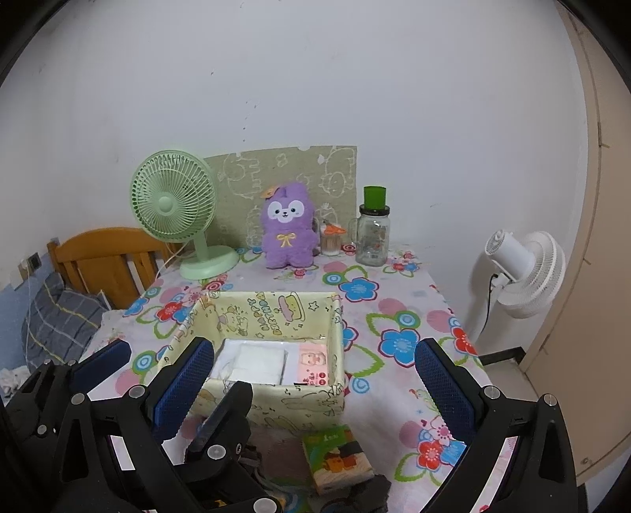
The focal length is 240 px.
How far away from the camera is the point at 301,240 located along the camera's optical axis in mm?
570

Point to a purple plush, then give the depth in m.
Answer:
[286, 225], 0.567 m

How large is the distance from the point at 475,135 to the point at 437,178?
20.0 cm

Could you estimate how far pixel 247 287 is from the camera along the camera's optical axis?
1.718 ft

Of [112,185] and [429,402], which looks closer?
[429,402]

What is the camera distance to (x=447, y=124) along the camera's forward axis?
520 mm

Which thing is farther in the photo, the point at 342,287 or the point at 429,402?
the point at 342,287

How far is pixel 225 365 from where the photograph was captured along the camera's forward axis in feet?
1.05

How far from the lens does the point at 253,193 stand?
2.112ft

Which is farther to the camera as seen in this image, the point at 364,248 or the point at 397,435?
the point at 364,248

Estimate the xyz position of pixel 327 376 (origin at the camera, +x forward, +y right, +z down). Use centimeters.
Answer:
(29.4, 1.8, 13.7)

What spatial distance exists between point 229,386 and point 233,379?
81 millimetres

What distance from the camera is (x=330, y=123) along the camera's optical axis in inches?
21.57

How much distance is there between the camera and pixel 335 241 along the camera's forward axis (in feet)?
2.03

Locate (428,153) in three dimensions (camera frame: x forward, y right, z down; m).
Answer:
(0.568, 0.323, -0.328)

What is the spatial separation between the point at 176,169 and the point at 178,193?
2.01 inches

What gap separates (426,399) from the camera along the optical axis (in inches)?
10.28

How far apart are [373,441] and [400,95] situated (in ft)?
2.41
